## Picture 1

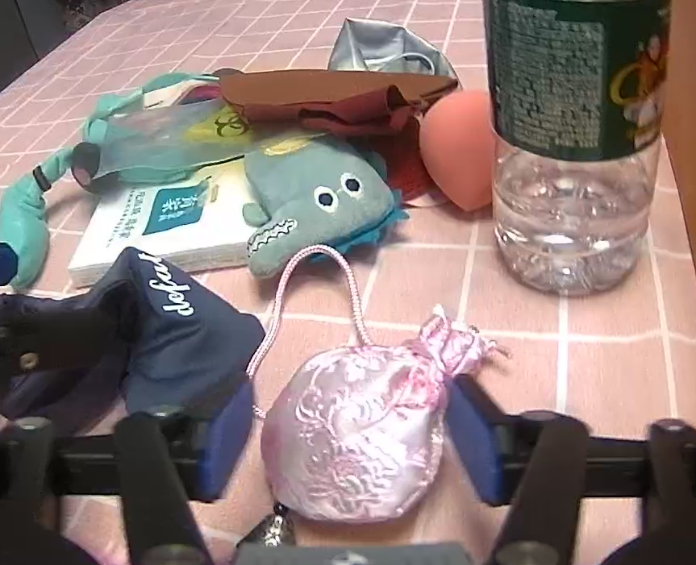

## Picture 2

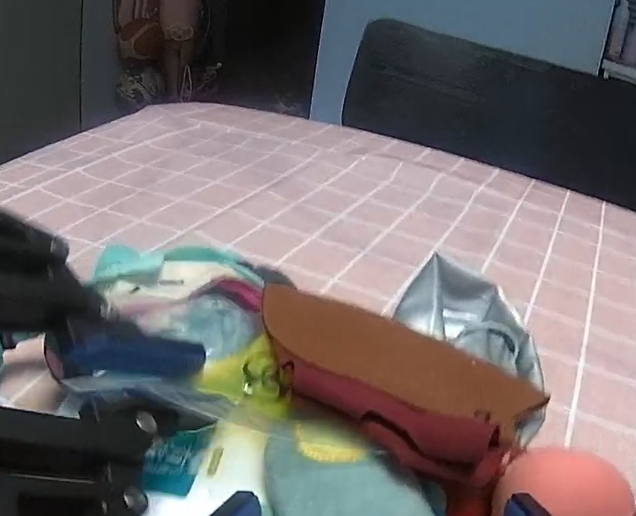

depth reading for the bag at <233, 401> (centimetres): 20.9
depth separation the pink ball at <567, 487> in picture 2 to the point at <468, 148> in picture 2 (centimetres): 50.3
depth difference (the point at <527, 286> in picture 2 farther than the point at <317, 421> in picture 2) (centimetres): 19.7
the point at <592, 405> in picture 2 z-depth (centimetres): 28.1
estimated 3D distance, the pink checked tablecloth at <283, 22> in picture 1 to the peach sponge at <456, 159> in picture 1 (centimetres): 34.8
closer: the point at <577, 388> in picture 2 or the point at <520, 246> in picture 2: point at <577, 388> in picture 2
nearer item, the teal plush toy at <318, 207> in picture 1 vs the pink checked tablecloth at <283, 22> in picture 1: teal plush toy
